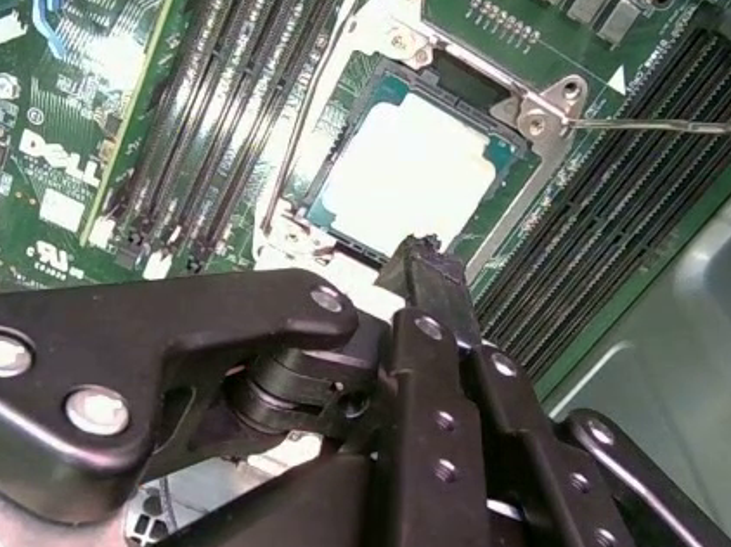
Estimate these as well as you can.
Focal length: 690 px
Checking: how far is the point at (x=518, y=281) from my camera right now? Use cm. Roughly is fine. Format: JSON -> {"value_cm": 23}
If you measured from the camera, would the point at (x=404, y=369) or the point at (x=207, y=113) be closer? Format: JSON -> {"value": "point at (x=404, y=369)"}
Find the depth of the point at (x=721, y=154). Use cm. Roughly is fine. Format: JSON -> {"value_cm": 21}
